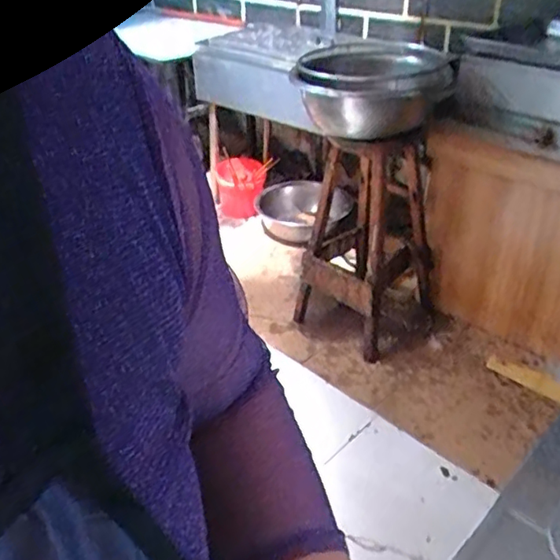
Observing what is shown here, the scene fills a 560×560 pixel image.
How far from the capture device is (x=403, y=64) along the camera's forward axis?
160.7 centimetres

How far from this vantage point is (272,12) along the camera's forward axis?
8.041ft

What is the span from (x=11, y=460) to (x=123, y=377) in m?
0.04

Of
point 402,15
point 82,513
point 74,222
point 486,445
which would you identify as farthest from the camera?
point 402,15

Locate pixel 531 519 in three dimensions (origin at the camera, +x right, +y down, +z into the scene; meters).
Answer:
(0.302, 0.287, 0.701)

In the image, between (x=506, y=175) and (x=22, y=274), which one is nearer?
(x=22, y=274)

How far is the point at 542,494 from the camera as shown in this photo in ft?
2.35

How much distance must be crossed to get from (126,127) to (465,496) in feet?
4.80

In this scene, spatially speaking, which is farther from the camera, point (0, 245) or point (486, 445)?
point (486, 445)

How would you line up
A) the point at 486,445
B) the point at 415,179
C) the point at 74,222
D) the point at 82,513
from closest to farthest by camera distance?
the point at 82,513
the point at 74,222
the point at 486,445
the point at 415,179

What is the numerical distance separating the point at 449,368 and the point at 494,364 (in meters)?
1.02

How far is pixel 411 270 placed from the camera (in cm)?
203.4

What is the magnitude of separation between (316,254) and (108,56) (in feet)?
5.21

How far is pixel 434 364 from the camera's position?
6.028ft

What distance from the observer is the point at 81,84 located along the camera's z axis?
0.680 feet

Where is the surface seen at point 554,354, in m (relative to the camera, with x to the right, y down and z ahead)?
(0.825, 0.224, 1.756)

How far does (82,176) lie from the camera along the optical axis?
8.02 inches

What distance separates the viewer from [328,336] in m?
1.90

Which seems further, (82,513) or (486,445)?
(486,445)

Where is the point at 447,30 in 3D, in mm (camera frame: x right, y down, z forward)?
(537, -803, 1877)

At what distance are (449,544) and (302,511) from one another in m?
1.21

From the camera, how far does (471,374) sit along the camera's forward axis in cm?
168.5

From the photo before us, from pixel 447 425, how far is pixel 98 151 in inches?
62.24
